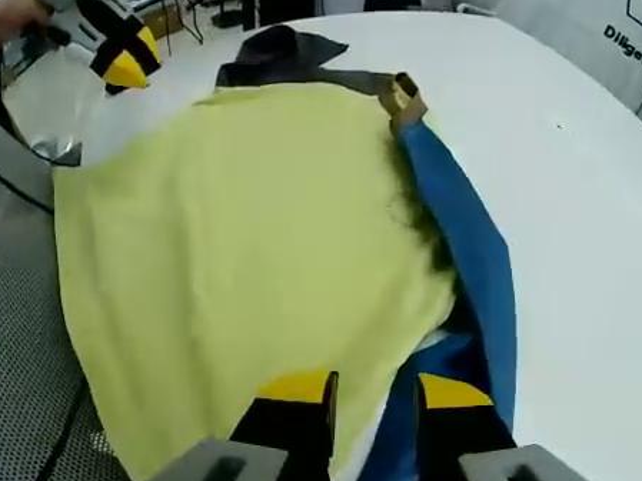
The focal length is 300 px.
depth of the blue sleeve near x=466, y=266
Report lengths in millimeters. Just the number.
173
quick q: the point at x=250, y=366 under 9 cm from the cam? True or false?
False.
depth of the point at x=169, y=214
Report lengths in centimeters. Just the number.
22.5
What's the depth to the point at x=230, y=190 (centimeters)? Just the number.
23.6
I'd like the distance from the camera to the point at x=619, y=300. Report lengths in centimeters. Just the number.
18.1
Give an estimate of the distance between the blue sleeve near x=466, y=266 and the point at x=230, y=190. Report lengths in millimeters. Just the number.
185
